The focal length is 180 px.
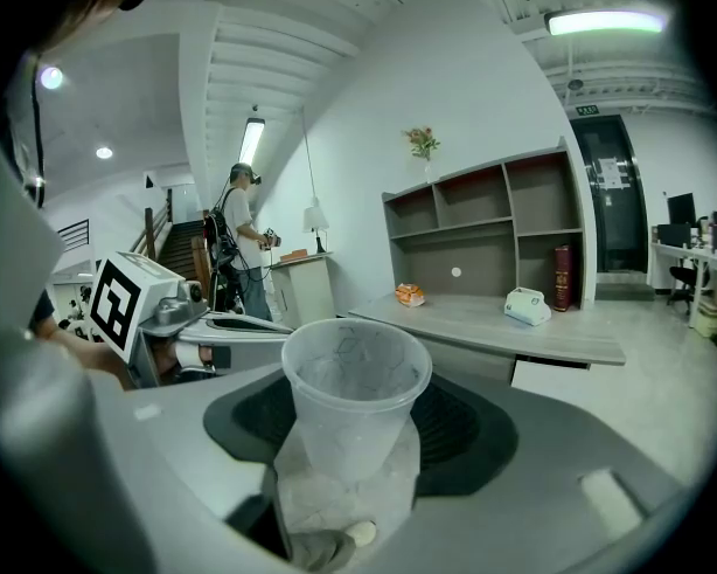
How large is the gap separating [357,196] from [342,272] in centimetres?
70.8

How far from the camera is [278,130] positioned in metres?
1.742

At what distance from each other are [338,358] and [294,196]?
2.453 m

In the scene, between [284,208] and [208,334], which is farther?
[284,208]

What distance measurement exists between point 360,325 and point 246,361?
10.0cm

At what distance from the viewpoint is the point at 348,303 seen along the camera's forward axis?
5.664 feet

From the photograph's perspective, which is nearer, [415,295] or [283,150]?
[415,295]

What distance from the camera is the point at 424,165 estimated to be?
81.2 cm

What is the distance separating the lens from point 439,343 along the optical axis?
0.533 m

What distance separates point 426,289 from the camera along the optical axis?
101.1 cm

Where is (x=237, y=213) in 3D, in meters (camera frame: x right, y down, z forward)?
(-0.872, -0.528, 1.065)

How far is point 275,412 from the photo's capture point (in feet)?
0.211

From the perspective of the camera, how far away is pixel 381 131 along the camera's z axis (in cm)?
93.8

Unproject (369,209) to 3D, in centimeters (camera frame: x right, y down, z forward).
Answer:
(8.1, -56.3, 121.8)

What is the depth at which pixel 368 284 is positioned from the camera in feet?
4.711

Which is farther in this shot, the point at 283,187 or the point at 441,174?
the point at 283,187

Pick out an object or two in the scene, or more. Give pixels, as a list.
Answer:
- person (243, 232)
- clear plastic cup (355, 386)

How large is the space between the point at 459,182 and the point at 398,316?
67.3 centimetres
